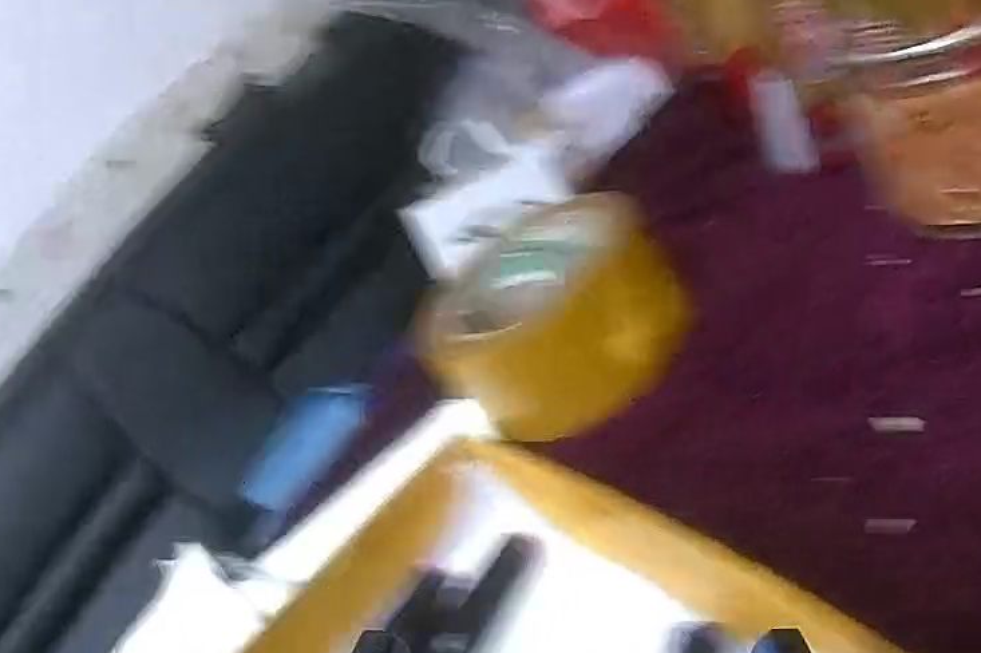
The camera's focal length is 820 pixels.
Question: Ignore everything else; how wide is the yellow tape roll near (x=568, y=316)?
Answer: around 10.5 centimeters

